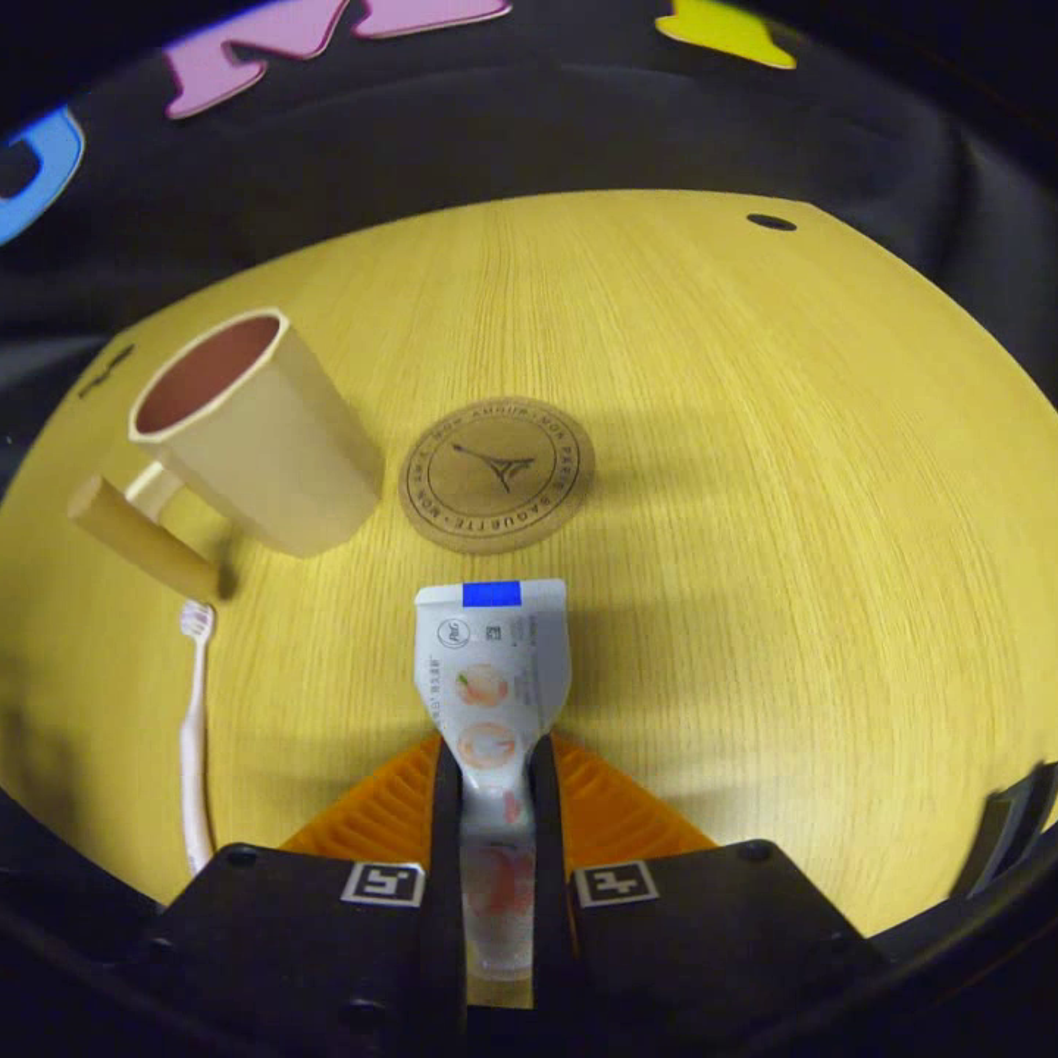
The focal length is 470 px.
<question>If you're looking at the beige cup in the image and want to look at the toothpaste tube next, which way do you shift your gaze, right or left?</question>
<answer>Right</answer>
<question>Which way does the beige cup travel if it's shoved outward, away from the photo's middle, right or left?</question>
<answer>Left</answer>
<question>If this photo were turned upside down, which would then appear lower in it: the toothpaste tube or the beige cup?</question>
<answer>The beige cup</answer>
